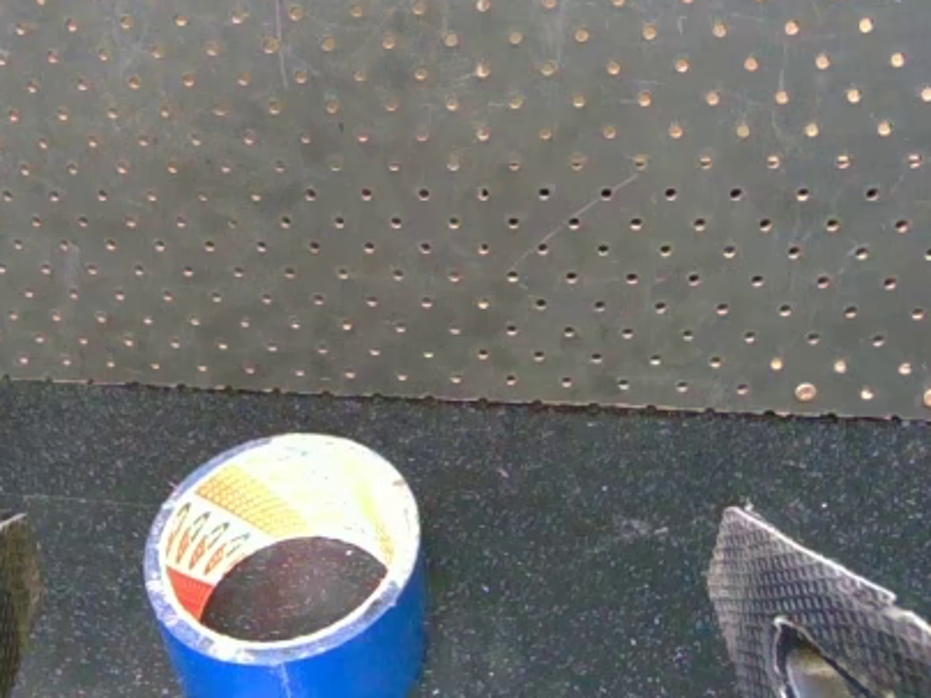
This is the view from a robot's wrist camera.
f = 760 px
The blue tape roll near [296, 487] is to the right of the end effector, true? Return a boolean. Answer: False
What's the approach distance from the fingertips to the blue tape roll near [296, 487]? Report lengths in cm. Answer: Around 13.3 centimeters to go.
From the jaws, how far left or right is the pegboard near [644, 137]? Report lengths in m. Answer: Roughly 0.106 meters right for the pegboard near [644, 137].
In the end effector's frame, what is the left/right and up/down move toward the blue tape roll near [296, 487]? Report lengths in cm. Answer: It's 3.2 centimeters left and 11.9 centimeters down.
